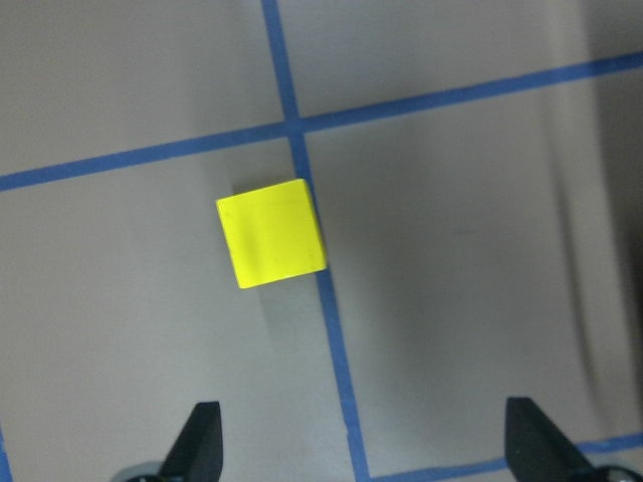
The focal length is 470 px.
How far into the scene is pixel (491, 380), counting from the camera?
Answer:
306mm
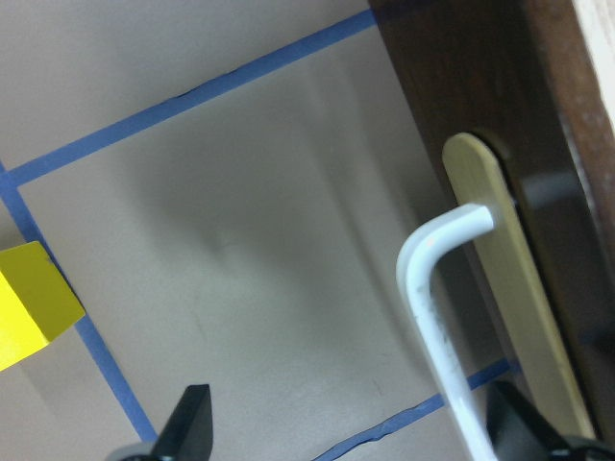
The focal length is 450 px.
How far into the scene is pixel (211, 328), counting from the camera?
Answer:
267mm
